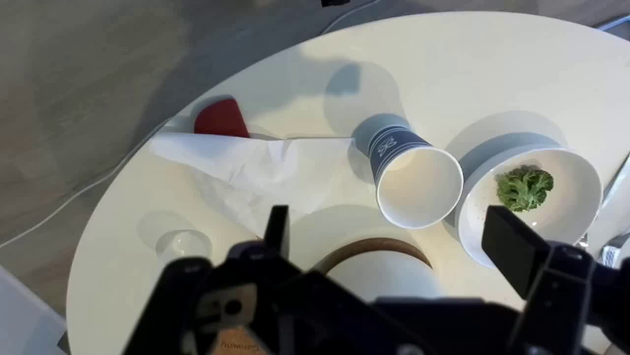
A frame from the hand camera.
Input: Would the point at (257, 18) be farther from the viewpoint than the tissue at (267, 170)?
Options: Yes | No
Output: Yes
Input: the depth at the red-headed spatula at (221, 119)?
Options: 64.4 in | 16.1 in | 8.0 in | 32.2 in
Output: 16.1 in
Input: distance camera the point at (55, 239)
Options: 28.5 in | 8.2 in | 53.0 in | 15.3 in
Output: 53.0 in
